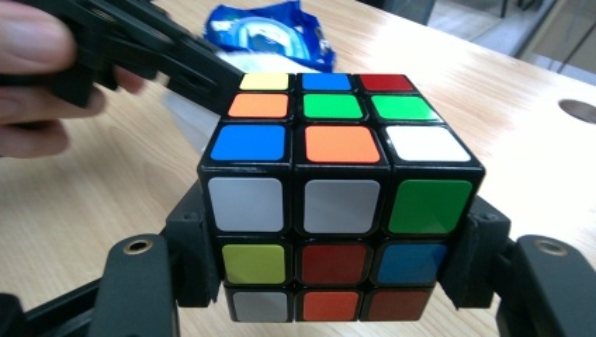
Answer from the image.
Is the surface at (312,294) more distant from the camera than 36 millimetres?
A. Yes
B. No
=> A. Yes
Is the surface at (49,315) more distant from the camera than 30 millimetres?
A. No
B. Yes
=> B. Yes
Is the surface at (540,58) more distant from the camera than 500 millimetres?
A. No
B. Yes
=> B. Yes
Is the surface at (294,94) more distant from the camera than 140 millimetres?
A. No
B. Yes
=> A. No
